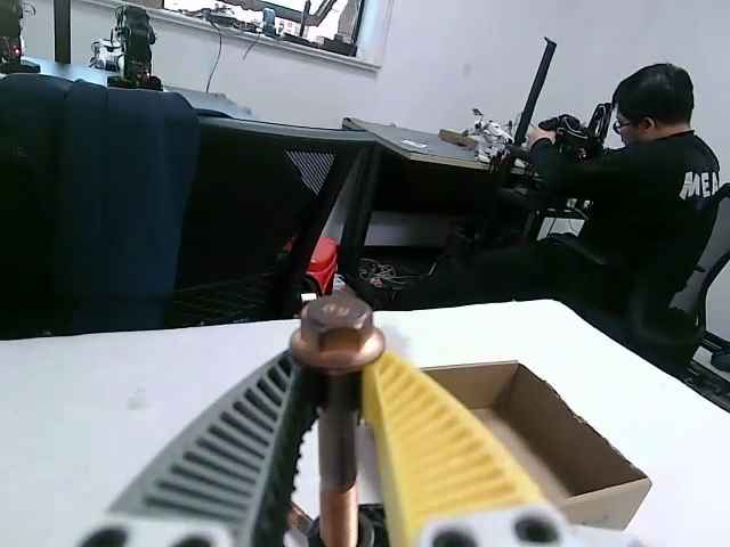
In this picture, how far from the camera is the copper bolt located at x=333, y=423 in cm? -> 12.3 centimetres
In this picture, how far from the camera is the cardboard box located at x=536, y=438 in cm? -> 44.8 centimetres
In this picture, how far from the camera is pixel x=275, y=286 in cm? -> 84.5 centimetres
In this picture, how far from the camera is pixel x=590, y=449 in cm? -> 40.6 centimetres
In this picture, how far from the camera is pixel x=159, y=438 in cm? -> 37.0 centimetres
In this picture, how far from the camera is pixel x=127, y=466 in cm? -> 34.1 centimetres
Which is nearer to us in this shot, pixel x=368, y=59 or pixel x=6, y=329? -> pixel x=6, y=329
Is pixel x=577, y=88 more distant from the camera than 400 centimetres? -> nope
